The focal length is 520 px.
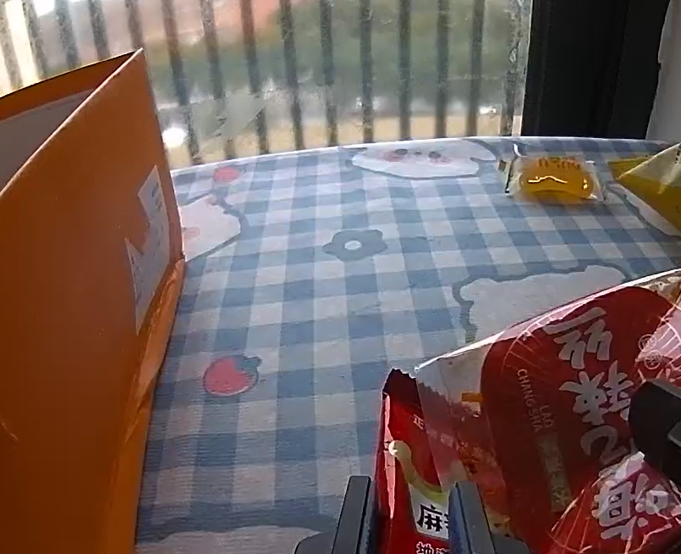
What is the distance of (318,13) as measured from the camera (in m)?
1.72

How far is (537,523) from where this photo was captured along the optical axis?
11.3cm

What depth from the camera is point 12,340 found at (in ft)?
0.31

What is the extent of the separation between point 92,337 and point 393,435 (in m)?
0.09

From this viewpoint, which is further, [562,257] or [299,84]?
[299,84]

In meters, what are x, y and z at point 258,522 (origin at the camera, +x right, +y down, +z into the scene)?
(-0.028, 0.076, 0.151)

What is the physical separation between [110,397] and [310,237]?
0.15 metres

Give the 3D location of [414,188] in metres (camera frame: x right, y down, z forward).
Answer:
(0.044, -0.055, 0.315)

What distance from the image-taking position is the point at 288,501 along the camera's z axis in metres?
0.16

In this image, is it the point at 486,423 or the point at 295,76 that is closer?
the point at 486,423

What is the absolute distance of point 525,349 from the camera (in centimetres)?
13.3

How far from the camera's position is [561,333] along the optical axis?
13.1 centimetres

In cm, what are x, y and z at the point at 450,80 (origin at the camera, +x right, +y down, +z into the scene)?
(39.4, -76.4, 186.8)

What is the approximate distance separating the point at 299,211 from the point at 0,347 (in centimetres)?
22.5

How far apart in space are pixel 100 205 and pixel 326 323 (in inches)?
4.31

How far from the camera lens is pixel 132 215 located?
7.16 inches

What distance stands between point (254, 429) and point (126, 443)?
1.87 inches

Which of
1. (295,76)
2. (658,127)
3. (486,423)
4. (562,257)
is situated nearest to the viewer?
(486,423)

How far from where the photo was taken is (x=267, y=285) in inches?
9.78

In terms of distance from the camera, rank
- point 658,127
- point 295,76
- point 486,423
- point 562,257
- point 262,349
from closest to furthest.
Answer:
point 486,423 < point 262,349 < point 562,257 < point 658,127 < point 295,76

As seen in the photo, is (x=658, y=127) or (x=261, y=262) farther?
(x=658, y=127)

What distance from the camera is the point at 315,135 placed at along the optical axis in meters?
2.02

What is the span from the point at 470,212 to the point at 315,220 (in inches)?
3.45
